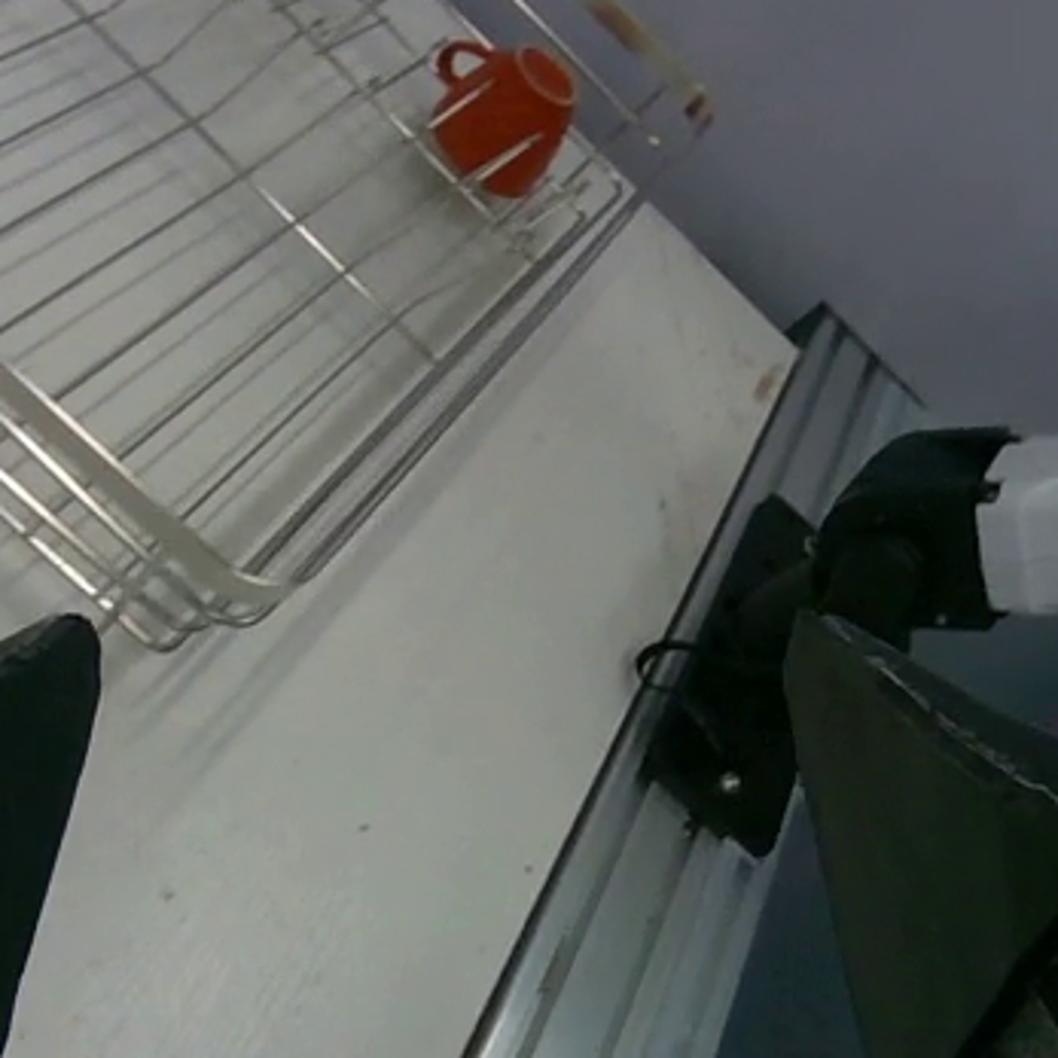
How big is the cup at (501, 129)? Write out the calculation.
True span ~ 7.0 cm
Endpoints: (498, 197), (506, 51)
Span in the image = sqrt((506 - 498)**2 + (197 - 51)**2) = 146 px
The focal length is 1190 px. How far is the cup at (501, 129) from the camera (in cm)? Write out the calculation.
Depth = focal length * true span / span in the image = 1190 * 7.0 / 146 = 57.1 cm
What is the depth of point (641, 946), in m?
0.473
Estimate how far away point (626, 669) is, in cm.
54.3
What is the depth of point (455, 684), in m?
0.484
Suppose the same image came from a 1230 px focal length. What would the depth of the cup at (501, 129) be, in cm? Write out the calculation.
Depth = focal length * true span / span in the image = 1230 * 7.0 / 146 = 59.0 cm
